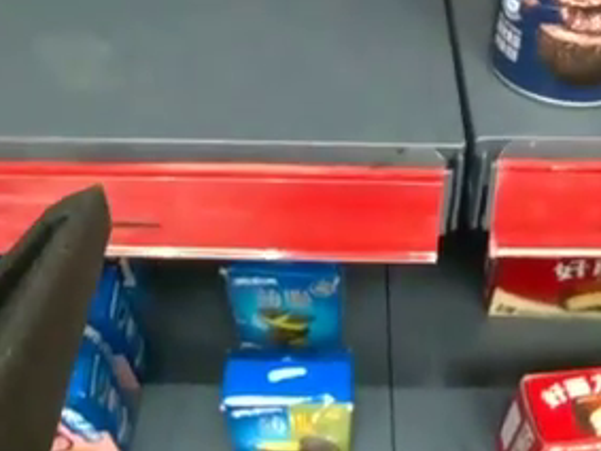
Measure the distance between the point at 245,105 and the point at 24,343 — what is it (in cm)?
22.4

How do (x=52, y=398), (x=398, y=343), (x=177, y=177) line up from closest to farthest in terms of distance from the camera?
(x=52, y=398), (x=177, y=177), (x=398, y=343)

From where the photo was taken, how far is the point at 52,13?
0.34 metres

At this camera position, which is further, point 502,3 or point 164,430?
point 164,430

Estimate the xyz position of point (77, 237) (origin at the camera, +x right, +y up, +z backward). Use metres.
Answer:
(-0.035, -0.002, -0.110)

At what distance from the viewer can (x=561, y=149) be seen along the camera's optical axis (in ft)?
0.97

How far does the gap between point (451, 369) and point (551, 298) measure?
0.422 feet

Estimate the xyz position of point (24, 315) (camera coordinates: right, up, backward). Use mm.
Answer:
(-36, -12, -92)

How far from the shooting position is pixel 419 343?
699 mm

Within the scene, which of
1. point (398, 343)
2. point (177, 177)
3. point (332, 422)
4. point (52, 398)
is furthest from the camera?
point (398, 343)

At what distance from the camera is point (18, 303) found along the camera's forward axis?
0.09m

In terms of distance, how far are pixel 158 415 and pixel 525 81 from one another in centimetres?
47.5

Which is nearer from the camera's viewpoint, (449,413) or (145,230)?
(145,230)

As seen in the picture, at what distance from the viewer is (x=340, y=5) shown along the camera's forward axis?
0.35m

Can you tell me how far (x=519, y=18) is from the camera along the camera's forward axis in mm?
291

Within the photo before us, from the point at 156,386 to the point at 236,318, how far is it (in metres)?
0.11

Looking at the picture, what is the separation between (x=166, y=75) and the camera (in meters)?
0.32

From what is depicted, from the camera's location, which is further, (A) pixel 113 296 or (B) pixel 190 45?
(A) pixel 113 296

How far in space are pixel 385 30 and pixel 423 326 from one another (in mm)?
434

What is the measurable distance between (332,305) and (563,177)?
34.3 centimetres

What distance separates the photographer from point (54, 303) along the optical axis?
0.10 metres

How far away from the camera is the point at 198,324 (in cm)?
69.8

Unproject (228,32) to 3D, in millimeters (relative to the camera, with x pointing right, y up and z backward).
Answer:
(-34, 92, -333)
